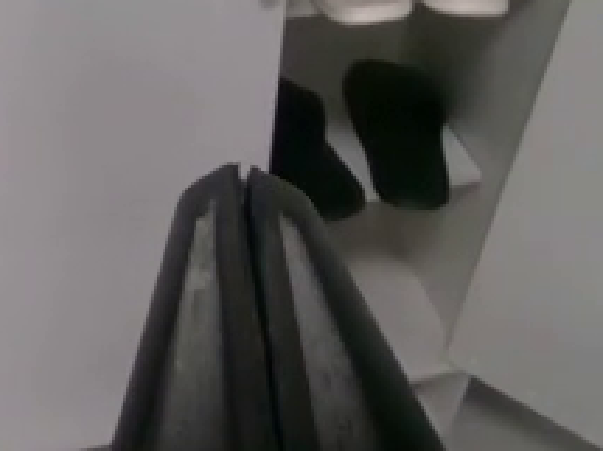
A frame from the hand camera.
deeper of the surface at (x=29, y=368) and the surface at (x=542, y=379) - the surface at (x=542, y=379)
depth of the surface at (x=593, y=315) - 35.1 inches
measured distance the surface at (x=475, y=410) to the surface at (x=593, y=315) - 13.9 inches
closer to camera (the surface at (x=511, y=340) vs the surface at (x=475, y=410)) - the surface at (x=511, y=340)
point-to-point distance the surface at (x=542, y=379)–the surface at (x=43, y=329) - 20.2 inches
